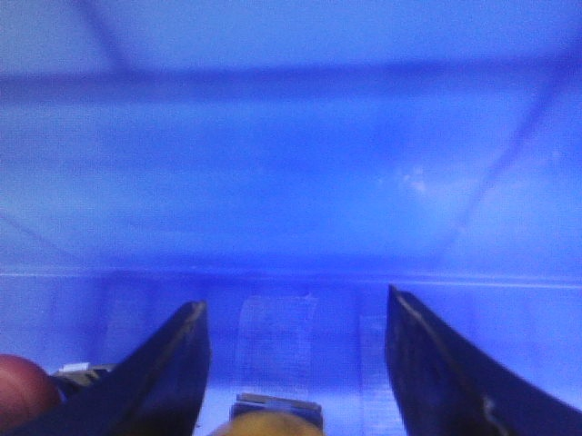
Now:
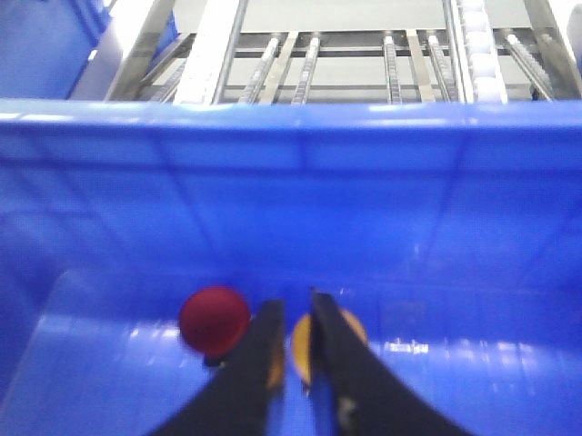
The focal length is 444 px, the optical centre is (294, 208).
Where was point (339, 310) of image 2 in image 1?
on the gripper
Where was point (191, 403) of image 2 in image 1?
on the gripper
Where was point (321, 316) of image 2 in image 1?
on the gripper
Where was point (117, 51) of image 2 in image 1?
out of view
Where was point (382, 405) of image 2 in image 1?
on the gripper
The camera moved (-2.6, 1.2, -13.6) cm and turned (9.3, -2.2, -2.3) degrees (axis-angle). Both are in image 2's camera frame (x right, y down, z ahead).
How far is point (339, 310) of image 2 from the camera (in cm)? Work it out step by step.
In image 1: it moves with the camera, so can't triangulate
Estimated depth ≈ 11.5 cm
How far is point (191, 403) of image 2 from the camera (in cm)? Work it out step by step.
In image 1: it moves with the camera, so can't triangulate
Estimated depth ≈ 7.0 cm
